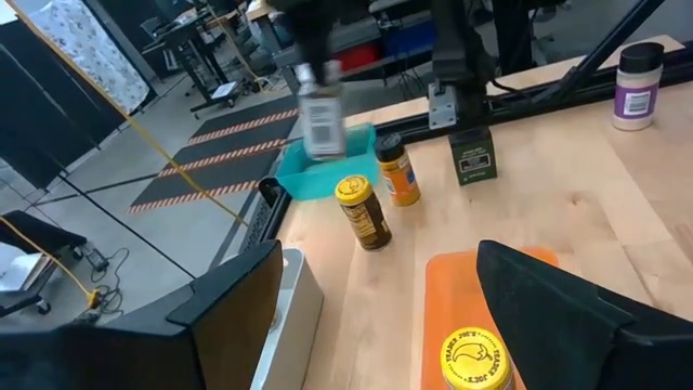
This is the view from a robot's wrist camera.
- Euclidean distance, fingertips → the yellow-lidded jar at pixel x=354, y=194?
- Approx. 34.7 centimetres.
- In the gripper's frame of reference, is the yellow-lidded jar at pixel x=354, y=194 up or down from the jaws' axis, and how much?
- Down by 9.5 centimetres.
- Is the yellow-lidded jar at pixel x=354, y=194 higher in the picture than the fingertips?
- Yes.
